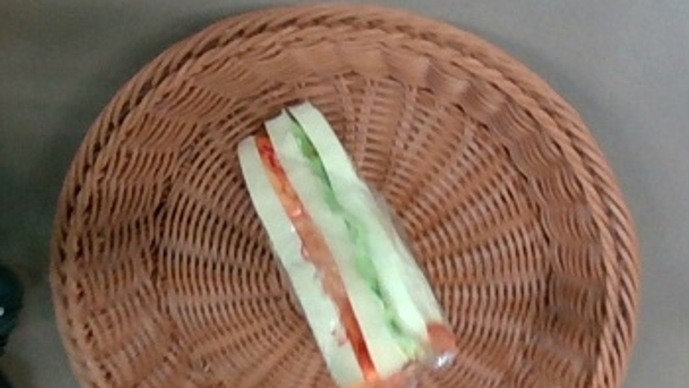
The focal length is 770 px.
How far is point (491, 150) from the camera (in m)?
0.40
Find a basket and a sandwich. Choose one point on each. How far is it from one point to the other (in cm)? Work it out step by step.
Basket: at (162, 335), depth: about 43.4 cm
Sandwich: at (341, 255), depth: about 32.7 cm
Offset in the image plane: about 11.9 cm
Depth offset = 43.4 - 32.7 = 10.7 cm
Distance = sqrt(offset in the image plane^2 + depth offset^2) = sqrt(11.9^2 + 10.7^2) = 16.0 cm
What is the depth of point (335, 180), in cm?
35.0
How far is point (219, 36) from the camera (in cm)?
35.3
